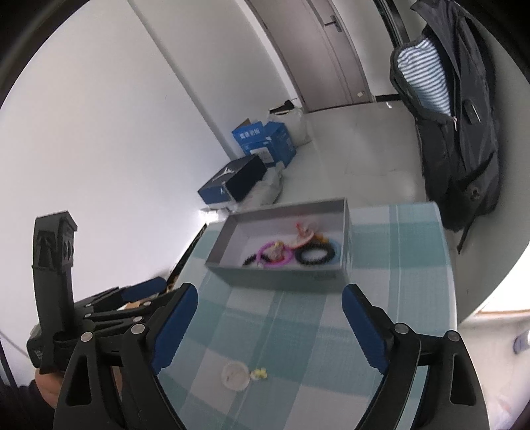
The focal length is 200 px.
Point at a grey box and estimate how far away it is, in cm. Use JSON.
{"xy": [243, 233], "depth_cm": 33.9}
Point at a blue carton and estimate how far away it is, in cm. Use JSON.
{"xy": [269, 142], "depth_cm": 125.0}
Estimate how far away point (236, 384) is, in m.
0.189
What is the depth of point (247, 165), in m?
1.085
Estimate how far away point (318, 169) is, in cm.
120.8
